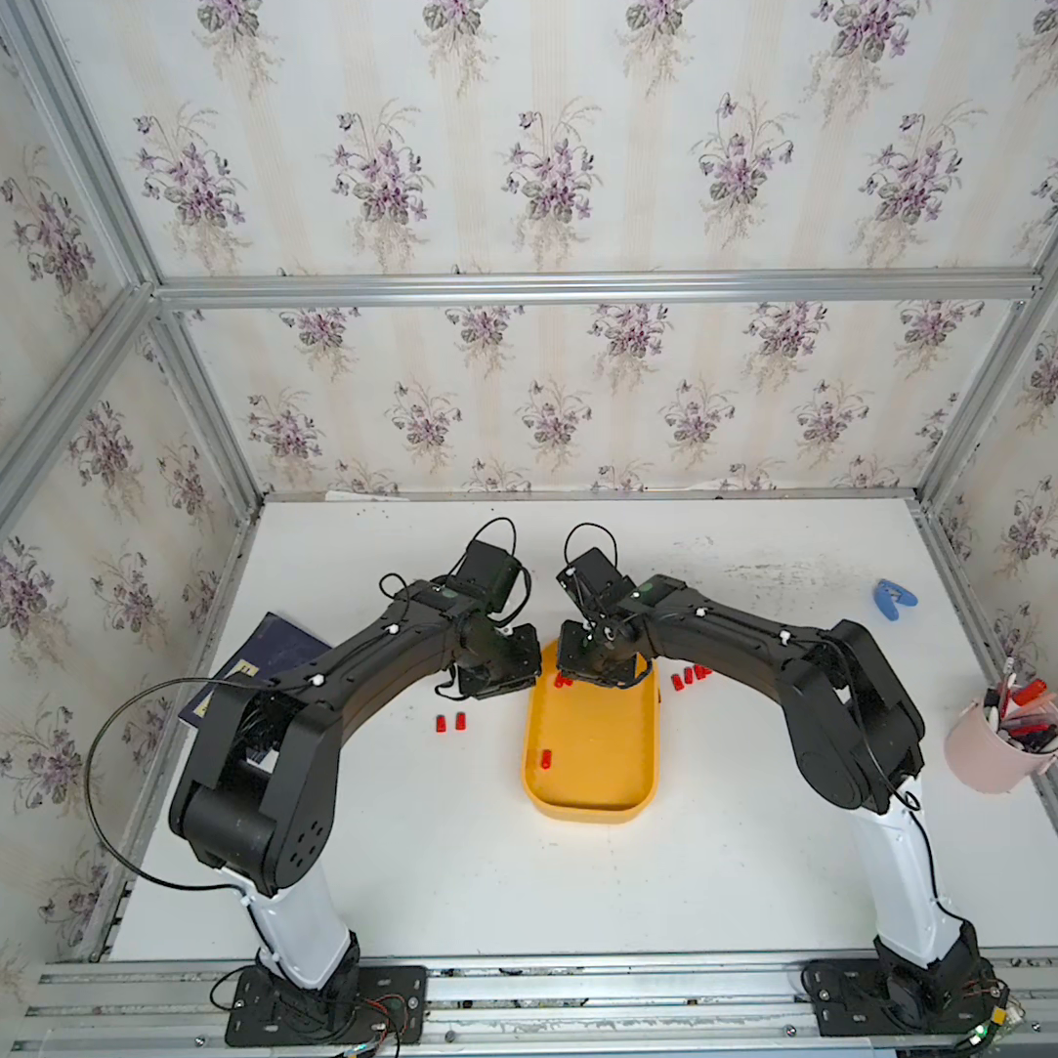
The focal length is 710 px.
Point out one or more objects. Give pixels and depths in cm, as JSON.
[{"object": "blue plastic clip", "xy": [887, 595], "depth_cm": 108.4}]
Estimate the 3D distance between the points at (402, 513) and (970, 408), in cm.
93.3
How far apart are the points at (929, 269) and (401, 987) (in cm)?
110.3
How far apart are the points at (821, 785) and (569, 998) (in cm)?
39.3
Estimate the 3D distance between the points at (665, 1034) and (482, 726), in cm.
40.7
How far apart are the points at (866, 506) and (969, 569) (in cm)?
19.3
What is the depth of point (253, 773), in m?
0.504
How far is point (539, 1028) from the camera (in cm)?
73.8
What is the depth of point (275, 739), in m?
0.517
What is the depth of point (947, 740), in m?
0.948
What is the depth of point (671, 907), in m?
0.820
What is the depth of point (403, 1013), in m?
0.736
